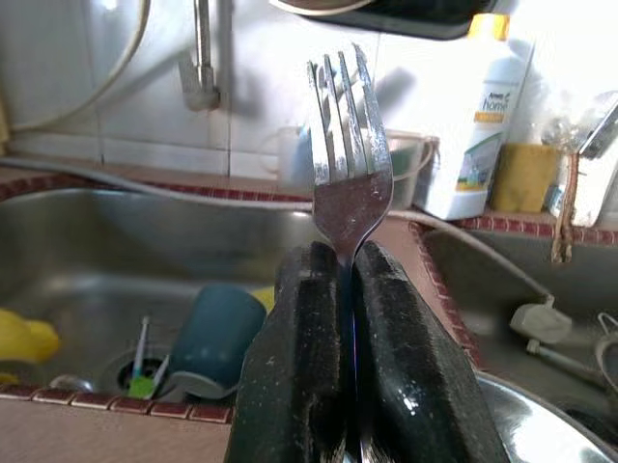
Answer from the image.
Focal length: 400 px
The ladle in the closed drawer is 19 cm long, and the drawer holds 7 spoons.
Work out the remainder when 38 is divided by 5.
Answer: Three
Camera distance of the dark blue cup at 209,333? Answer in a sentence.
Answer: In camera coordinates, the dark blue cup at 209,333 has a depth of 383 mm.
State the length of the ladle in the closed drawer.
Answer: The ladle in the closed drawer is 19 cm long.
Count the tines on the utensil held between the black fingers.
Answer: Four tines
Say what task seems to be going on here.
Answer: A gripper is holding up a fork by a kitchen sink, perhaps while handling the dishes.
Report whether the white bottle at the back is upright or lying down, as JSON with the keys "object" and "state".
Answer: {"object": "white bottle", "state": "upright"}
